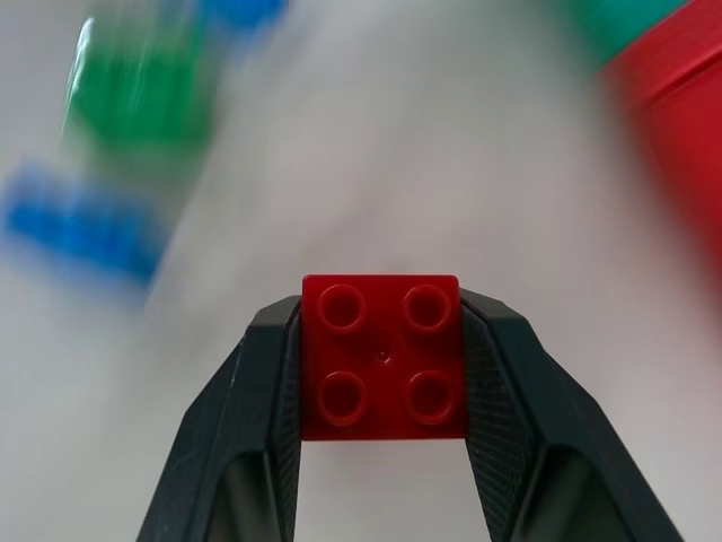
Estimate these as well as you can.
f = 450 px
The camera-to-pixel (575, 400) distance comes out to 63 mm.
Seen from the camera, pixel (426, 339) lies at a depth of 85 mm.
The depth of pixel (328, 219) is 132 mm.
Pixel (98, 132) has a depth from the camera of 123 mm.
